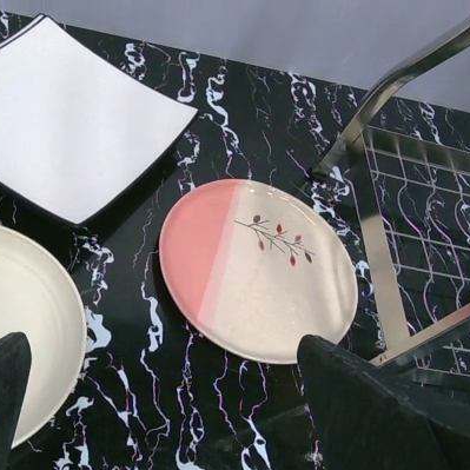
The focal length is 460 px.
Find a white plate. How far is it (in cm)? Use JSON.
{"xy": [259, 273], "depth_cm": 45.6}
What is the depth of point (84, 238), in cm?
43.2
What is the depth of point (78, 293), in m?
0.371
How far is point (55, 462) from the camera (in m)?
0.336
